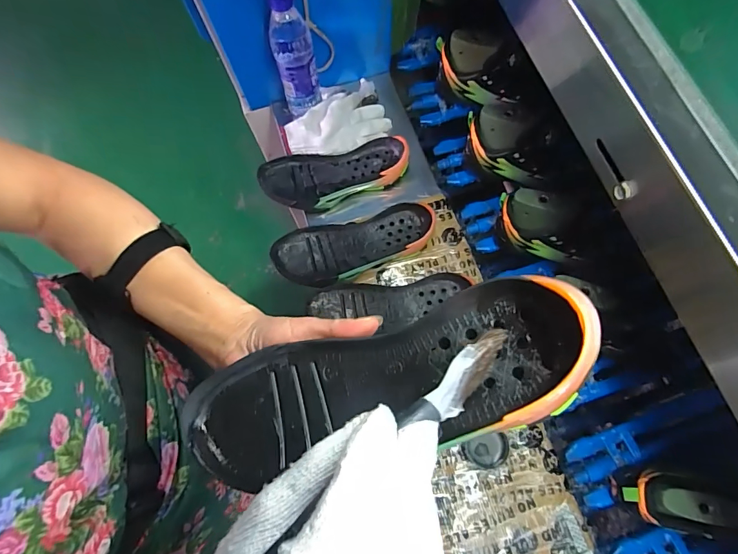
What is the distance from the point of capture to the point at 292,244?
67.5 cm

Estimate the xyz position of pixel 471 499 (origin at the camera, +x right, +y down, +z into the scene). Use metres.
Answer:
(0.142, 0.305, 0.572)

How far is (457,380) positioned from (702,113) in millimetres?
301

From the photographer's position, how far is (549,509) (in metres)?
0.563

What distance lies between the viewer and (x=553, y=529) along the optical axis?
1.830ft

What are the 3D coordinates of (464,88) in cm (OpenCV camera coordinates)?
(17.5, -34.3, 75.8)

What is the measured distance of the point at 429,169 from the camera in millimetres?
755

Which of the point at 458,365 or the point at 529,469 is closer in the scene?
the point at 458,365

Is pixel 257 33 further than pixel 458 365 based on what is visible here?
Yes

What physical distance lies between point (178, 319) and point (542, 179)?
0.597m

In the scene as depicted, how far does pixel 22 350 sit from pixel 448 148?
0.711m

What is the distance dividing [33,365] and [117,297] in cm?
14.9

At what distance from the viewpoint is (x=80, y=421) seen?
24.6cm

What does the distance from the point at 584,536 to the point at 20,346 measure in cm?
65.1

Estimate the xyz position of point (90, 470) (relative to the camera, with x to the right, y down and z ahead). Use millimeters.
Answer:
(-164, 114, 254)

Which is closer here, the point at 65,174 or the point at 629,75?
the point at 629,75

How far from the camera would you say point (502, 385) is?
243 mm

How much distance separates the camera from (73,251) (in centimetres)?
35.5

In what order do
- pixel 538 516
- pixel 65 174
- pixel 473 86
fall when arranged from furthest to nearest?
1. pixel 473 86
2. pixel 538 516
3. pixel 65 174

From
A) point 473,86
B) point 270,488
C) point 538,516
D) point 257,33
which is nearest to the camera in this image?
point 270,488

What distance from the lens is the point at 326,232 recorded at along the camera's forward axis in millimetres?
681

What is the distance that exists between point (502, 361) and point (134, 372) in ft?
0.995

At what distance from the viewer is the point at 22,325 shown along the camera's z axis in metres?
0.220
